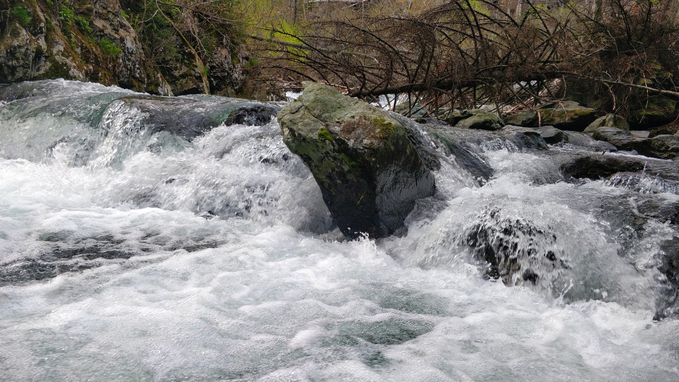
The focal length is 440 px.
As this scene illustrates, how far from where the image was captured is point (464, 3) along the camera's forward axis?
649 cm

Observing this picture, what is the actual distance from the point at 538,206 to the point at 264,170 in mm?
2264

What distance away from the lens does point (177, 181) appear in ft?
12.8

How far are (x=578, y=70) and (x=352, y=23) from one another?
136 inches

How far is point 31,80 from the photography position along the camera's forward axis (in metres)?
6.09

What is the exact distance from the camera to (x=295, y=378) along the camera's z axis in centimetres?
152

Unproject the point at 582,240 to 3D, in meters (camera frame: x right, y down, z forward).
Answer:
(1.43, 0.29, 2.62)

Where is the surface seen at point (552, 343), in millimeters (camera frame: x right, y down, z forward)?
(881, 629, 1835)

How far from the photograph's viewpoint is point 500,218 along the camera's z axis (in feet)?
8.95

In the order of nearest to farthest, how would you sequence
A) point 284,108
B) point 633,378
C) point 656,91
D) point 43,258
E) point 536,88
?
1. point 633,378
2. point 43,258
3. point 284,108
4. point 656,91
5. point 536,88

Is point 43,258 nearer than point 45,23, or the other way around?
point 43,258

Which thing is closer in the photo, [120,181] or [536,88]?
[120,181]

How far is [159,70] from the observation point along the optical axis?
8.40 meters

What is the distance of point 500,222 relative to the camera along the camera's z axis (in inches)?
107

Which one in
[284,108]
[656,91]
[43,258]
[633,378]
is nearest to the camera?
[633,378]

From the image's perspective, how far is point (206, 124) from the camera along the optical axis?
4.92 meters

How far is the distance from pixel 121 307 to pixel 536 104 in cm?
843

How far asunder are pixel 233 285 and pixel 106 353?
0.75 m

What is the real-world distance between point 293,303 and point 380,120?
1.37m

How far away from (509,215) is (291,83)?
5322 millimetres

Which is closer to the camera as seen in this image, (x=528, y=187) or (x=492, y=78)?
(x=528, y=187)

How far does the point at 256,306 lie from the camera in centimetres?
205

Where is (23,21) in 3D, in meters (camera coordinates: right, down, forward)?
(-4.24, -2.28, 5.96)
